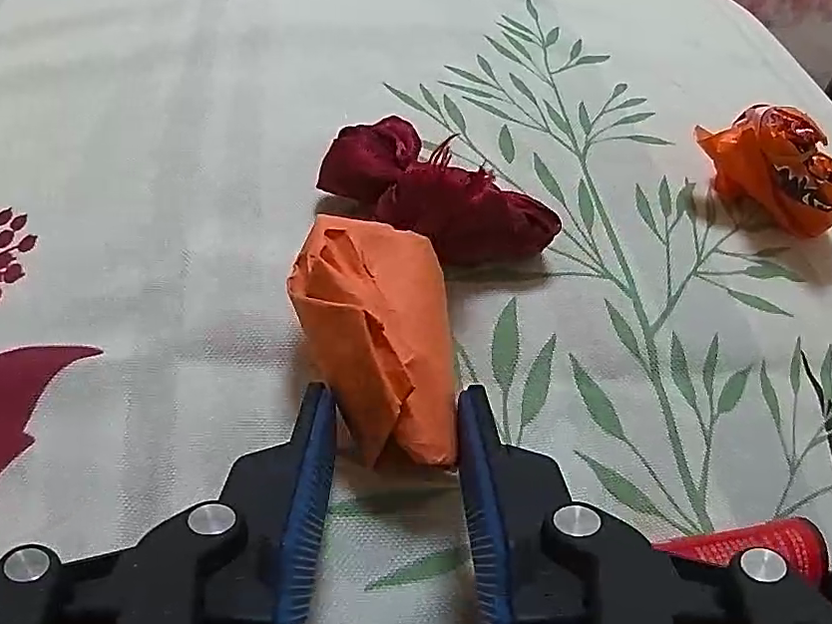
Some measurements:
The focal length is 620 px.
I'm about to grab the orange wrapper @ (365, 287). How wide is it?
1.1 inches
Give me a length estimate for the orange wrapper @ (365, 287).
1.8 inches
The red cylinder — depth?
3.9 inches
